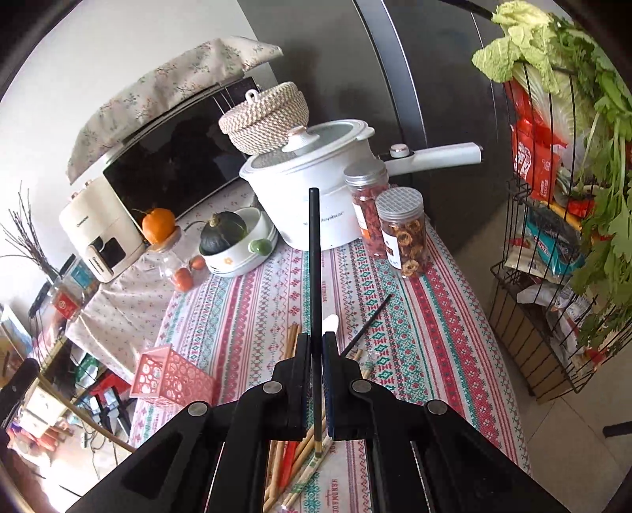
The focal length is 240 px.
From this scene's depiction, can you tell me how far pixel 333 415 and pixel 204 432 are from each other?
0.04m

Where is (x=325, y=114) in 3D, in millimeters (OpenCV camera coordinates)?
(24, -489, 609)

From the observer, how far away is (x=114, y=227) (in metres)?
0.50

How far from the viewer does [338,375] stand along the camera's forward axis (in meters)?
0.09

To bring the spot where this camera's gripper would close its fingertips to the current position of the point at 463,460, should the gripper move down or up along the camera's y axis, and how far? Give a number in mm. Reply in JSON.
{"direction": "down", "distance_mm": 17}

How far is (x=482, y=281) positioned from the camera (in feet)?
1.91

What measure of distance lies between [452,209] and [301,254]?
423 millimetres

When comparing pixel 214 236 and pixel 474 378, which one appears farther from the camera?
pixel 214 236

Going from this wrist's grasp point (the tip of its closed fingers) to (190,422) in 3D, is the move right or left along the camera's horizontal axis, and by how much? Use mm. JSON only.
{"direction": "left", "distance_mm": 39}

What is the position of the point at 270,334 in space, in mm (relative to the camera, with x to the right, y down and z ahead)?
(-69, 84, 349)

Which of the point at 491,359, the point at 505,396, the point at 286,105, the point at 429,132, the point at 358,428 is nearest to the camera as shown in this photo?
the point at 358,428

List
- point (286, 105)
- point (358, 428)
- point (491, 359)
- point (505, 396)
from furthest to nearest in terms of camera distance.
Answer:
point (286, 105) > point (491, 359) > point (505, 396) > point (358, 428)

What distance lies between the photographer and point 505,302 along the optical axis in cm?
37.0

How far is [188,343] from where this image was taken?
389 millimetres

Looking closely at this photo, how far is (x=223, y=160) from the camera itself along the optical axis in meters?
0.54

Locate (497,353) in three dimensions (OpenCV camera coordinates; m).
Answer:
(0.207, 0.087, 0.213)

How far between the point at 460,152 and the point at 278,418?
1.495 feet

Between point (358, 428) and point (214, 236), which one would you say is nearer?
point (358, 428)

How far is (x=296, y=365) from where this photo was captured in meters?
0.09

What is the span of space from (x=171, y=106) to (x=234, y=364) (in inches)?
22.35

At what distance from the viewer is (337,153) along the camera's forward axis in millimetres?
294

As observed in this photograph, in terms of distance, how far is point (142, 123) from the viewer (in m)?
0.36

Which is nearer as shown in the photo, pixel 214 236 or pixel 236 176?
pixel 214 236

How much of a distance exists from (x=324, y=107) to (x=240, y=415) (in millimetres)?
762

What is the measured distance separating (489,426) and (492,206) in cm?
81.4

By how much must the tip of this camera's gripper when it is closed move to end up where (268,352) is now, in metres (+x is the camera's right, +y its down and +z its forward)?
(-0.070, 0.069, 0.198)

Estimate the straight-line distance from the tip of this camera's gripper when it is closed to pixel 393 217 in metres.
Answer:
0.18
